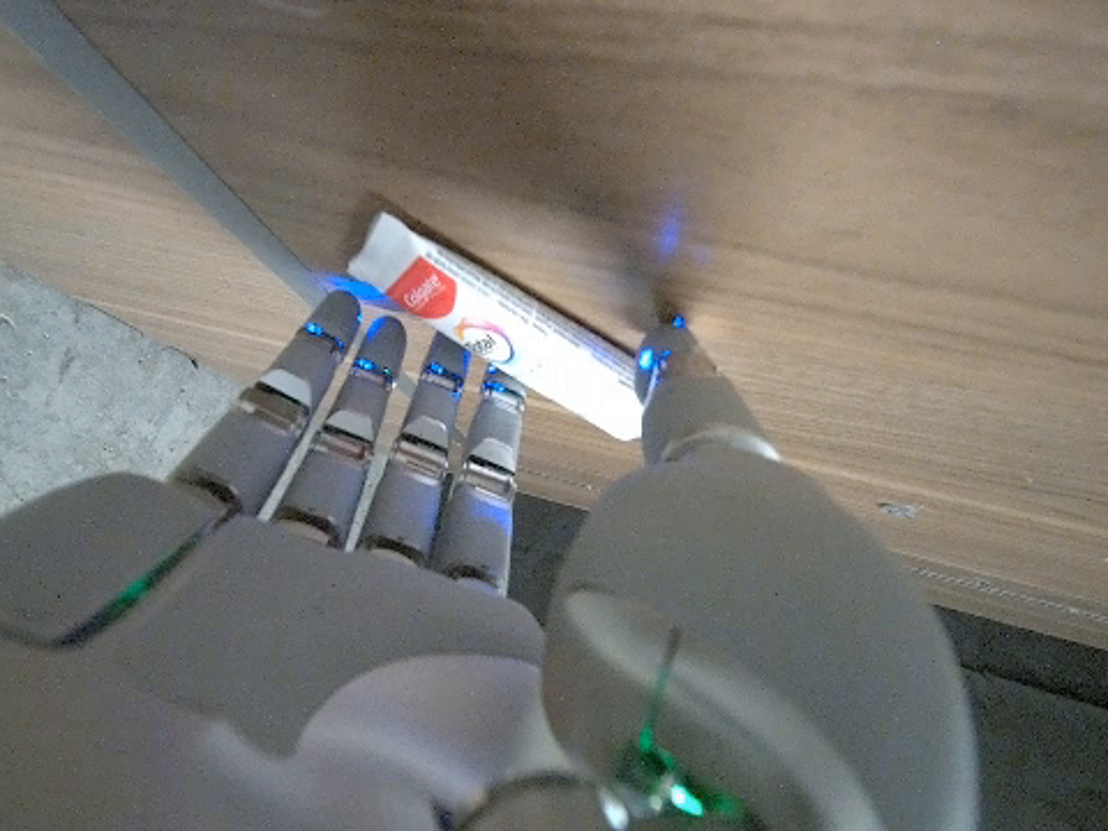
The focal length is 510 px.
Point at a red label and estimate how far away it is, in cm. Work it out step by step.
Pixel: (423, 289)
Endpoints: (404, 275), (450, 309)
Span in the image = sqrt((450 - 404)^2 + (309 - 275)^2) = 57 px
Real span ≈ 1.5 cm
Depth = focal length * real span / span in the image = 510 * 1.5 / 57 = 13.4 cm
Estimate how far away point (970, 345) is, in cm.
11.5
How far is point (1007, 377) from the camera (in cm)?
12.3
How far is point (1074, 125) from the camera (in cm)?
6.6
